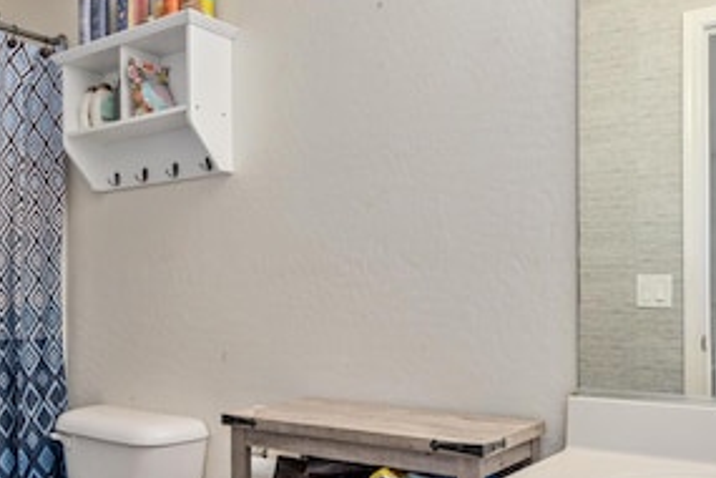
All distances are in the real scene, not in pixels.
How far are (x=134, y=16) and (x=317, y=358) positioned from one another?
1104 millimetres

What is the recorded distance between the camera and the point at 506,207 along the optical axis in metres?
1.65

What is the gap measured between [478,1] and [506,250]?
545mm

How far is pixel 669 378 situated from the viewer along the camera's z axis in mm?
1448

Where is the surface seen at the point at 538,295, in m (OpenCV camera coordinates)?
(0.37, 0.12, 1.60)

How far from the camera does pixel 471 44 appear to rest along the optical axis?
1724 mm

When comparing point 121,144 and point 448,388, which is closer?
point 448,388

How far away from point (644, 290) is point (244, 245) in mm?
1030

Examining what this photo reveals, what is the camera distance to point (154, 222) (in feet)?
7.45

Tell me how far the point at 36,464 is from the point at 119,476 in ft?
1.58

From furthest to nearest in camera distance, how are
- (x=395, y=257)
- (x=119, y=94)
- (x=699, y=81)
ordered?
(x=119, y=94), (x=395, y=257), (x=699, y=81)

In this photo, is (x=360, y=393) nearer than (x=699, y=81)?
No

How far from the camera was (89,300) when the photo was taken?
7.97ft

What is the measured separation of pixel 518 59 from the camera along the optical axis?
5.45 feet

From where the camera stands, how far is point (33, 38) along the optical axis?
8.06 ft

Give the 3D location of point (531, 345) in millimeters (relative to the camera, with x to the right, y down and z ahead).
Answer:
(358, 227, 1599)

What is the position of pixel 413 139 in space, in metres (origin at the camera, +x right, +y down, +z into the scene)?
(0.12, -0.22, 1.79)

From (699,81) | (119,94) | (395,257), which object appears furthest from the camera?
(119,94)

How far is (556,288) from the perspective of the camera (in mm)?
1579

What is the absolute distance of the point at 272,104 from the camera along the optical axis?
6.67 feet

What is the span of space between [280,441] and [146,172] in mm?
1054

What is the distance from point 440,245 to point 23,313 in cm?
140

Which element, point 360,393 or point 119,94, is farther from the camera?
point 119,94
